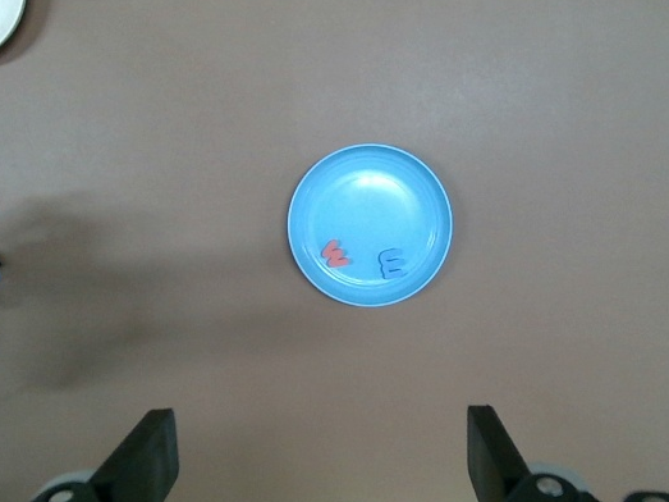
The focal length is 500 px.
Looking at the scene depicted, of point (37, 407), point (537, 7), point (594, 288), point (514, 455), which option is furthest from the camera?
point (37, 407)

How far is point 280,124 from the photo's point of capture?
602 millimetres

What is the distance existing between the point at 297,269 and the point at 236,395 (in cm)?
19.0

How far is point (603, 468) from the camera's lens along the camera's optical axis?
661mm

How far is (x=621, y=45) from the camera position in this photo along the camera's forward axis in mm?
566

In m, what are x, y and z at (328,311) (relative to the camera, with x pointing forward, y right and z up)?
(0.640, -0.008, -0.077)

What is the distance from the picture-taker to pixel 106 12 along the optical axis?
588mm

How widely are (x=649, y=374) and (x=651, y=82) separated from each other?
373mm

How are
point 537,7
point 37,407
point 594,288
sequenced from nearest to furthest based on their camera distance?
point 537,7
point 594,288
point 37,407

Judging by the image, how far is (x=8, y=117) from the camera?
0.615m

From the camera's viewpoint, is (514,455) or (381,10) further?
(381,10)

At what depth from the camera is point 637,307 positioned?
2.033 ft

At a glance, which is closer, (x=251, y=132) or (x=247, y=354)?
(x=251, y=132)

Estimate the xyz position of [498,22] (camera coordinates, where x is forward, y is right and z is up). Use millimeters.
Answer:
(569, 195, 272)

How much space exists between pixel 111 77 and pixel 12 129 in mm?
143

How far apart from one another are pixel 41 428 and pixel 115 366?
0.139 meters

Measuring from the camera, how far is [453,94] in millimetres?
585

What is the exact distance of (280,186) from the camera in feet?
2.016

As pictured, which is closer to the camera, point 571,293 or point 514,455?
point 514,455

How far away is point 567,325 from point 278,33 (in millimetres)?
513

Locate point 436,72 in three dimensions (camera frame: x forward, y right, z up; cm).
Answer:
(58.2, 12.3, 21.5)

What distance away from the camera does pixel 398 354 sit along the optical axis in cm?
64.5

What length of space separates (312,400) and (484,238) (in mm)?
307
